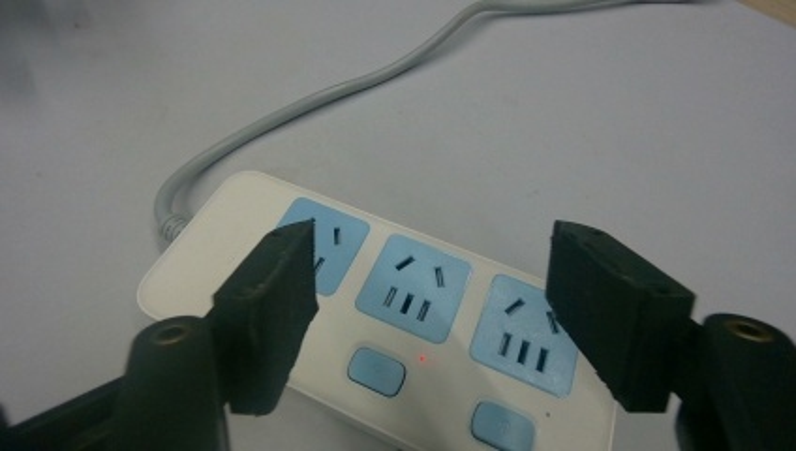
Where is the blue switch button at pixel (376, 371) located with respect to the camera? Answer as x, y, z in m, with axes x forward, y left, z up.
Answer: (0.131, 0.007, -0.047)
If the camera's axes are x forward, y left, z up, what are the coordinates of the power strip relative to the camera, in m?
Answer: (0.134, -0.014, -0.044)
